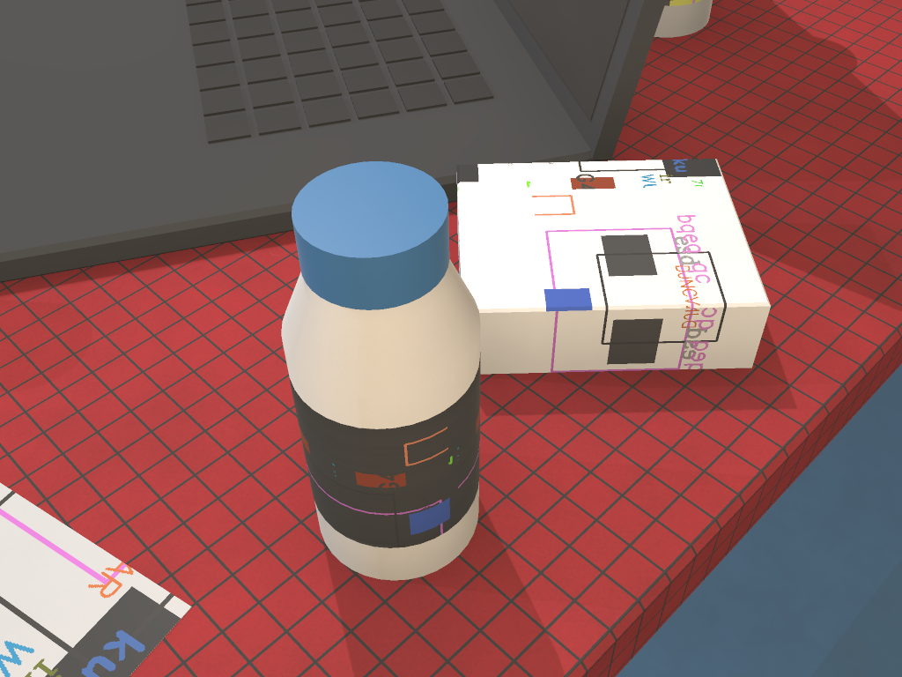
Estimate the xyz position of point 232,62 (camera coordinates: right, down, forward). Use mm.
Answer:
(-91, -115, 397)

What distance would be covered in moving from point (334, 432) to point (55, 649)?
9.2 centimetres

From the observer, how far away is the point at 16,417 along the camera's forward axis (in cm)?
27.9

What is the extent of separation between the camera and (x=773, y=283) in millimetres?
314

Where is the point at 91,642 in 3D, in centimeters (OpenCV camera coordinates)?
(-8.6, 7.3, 22.9)

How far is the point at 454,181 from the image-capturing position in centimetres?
33.9

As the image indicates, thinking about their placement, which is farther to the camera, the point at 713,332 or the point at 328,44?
the point at 328,44

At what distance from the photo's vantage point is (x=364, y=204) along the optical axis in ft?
0.601

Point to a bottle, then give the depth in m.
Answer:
(385,370), 0.188 m

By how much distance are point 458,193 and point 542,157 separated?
0.173ft

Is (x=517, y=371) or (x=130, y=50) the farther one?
(x=130, y=50)

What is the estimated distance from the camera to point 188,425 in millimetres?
276

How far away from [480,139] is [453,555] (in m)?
0.171

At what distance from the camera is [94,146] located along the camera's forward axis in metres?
0.355

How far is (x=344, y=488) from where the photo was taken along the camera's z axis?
0.215 metres

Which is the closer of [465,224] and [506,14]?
[465,224]

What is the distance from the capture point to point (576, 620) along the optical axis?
23.1 centimetres

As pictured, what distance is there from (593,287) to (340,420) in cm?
10.5
